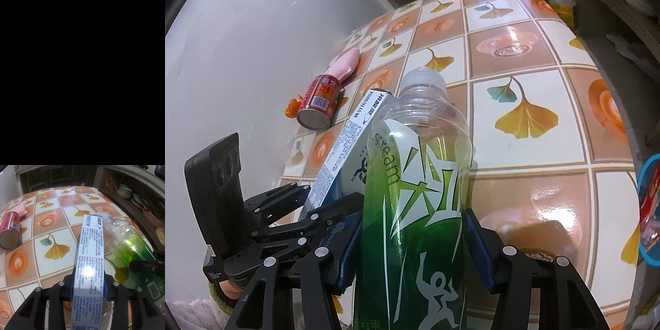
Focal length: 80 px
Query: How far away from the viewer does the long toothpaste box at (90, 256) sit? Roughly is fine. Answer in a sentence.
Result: The long toothpaste box at (90, 256) is at a depth of 97 millimetres.
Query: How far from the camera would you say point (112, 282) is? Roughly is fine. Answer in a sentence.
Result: In this image, the depth of point (112, 282) is roughly 77 millimetres.
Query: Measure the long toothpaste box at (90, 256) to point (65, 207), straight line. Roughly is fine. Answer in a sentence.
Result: Going straight from the long toothpaste box at (90, 256) to point (65, 207) covers 212 millimetres.
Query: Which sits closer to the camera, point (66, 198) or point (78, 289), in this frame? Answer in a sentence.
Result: In this photo, of point (66, 198) and point (78, 289), the one closer to the camera is point (78, 289).
